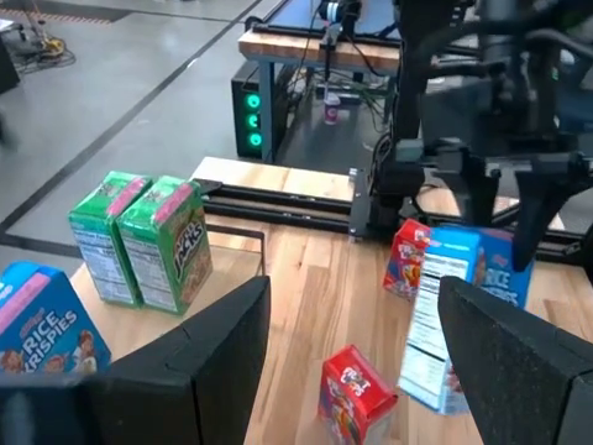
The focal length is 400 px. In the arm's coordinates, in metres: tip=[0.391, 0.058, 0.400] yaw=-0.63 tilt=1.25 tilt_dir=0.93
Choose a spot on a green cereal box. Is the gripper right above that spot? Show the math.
Green cereal box: at (163, 221)
Spot straight below the gripper: below the picture
Gap right in the picture ~ -0.143 m
Gap up in the picture ~ 0.196 m
Picture right, in the arm's axes = (cos(yaw), sin(yaw)) = (cos(-0.63), sin(-0.63)) = (0.808, -0.589)
Picture up, in the arm's axes = (-sin(yaw), cos(yaw)) = (0.589, 0.808)
Move = gap right * picture right + gap up * picture up = -0.143 * (0.808, -0.589) + 0.196 * (0.589, 0.808) = (0.000, 0.243) m
Goal = tip + move = (0.391, 0.058) + (0.000, 0.243) = (0.391, 0.301) m
Distance to move = sqrt(0.000**2 + 0.243**2) = 0.243 m
Lined up (within 0.02 m)? 0.243 >= 0.02, so no
